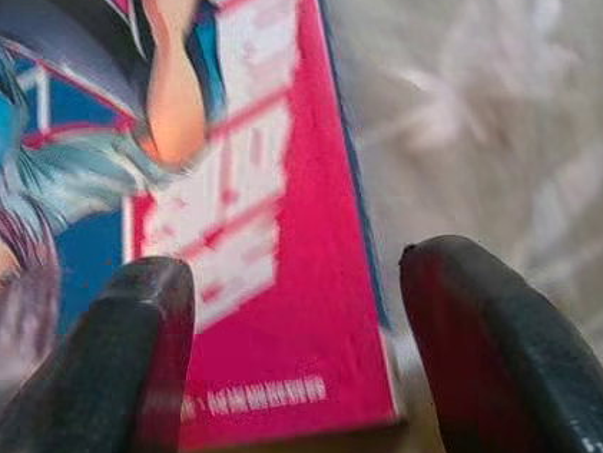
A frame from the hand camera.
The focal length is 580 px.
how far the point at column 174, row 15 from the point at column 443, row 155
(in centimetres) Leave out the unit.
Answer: 7.3
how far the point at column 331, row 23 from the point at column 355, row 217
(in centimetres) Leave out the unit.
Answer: 5.5
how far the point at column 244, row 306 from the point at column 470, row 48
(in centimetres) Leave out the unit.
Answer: 8.2
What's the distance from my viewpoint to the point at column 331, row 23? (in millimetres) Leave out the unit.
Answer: 144
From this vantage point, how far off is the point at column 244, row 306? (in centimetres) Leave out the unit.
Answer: 11.4
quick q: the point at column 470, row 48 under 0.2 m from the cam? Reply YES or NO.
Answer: YES.
